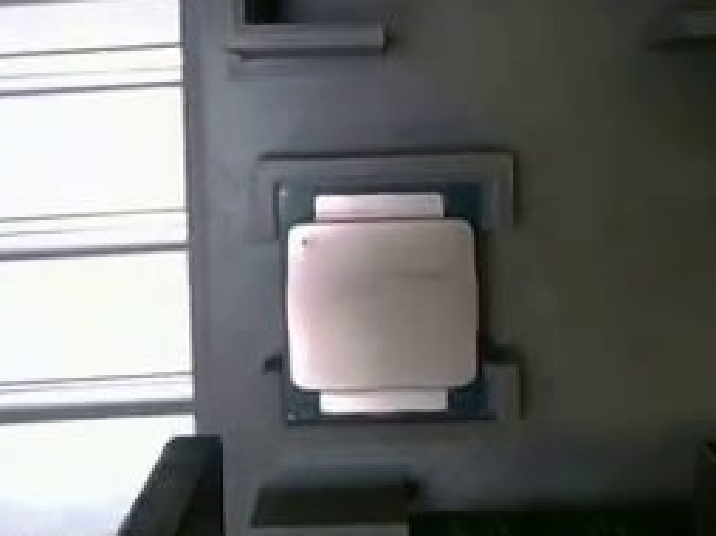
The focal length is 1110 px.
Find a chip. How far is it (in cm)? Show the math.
Location: (379, 306)
Opposite edges: (380, 189), (389, 417)
Size in pixels = sqrt((389 - 380)^2 + (417 - 189)^2) = 228 px
True size ≈ 5.0 cm
Distance = focal length * true size / size in pixels = 1110 * 5.0 / 228 = 24.3 cm
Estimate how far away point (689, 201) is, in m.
0.256
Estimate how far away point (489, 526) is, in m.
0.249
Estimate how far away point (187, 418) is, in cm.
26.2
